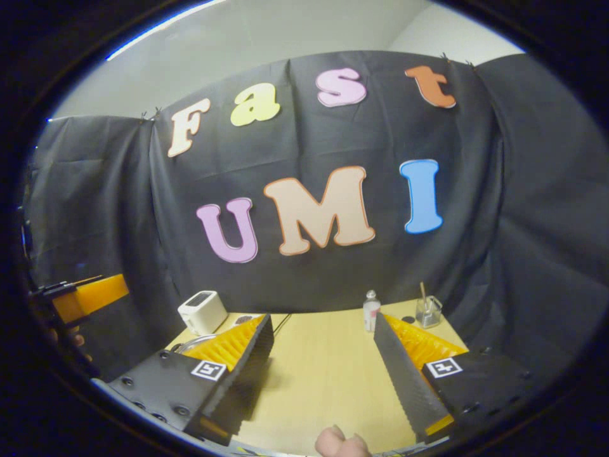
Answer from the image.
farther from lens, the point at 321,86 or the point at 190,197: point at 190,197
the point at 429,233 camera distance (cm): 45.7
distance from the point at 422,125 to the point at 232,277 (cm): 70.8
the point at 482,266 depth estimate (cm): 42.5
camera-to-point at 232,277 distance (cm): 56.9
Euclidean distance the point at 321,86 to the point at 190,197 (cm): 52.3
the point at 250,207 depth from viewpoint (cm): 51.9
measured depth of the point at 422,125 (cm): 38.3
